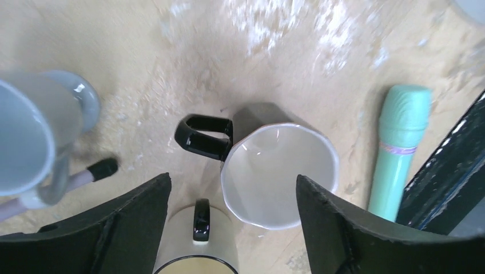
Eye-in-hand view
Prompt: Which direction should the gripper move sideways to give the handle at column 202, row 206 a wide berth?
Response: right

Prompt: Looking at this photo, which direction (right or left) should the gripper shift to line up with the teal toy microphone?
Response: right

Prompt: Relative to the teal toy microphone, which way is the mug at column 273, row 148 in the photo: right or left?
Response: left

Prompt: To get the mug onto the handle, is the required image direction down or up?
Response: down

